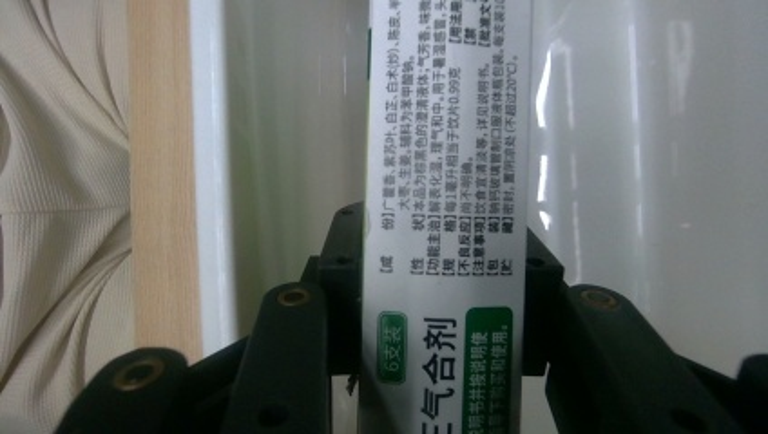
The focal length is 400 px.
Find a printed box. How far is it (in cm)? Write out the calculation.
Location: (448, 179)
Opposite edges: (365, 215), (527, 218)
Apparent size = √((527 − 365)² + (218 − 215)²) = 162 px
Real size ≈ 2.9 cm
Depth = focal length × real size ÷ apparent size = 400 × 2.9 ÷ 162 = 7.2 cm
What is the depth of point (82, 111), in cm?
25.3
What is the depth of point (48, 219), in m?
0.241
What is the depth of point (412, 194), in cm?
7.1
